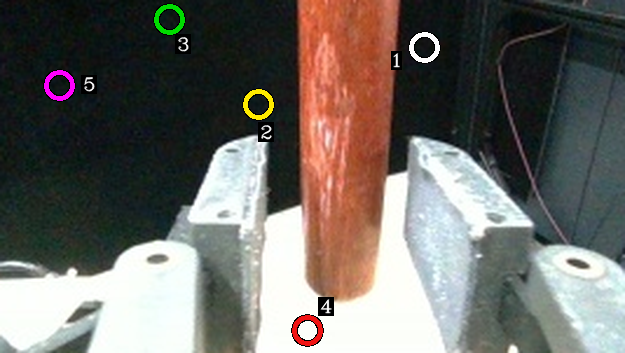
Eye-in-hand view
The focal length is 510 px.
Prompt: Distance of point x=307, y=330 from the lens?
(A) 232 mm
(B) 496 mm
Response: (B)

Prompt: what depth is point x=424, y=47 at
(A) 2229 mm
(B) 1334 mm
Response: (B)

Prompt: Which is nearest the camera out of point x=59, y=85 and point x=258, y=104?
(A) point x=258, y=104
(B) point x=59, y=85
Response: (B)

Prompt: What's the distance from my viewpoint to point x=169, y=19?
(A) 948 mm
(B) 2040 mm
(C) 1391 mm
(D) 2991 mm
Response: (A)

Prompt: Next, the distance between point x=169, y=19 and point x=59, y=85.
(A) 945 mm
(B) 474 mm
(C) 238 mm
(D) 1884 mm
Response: (C)

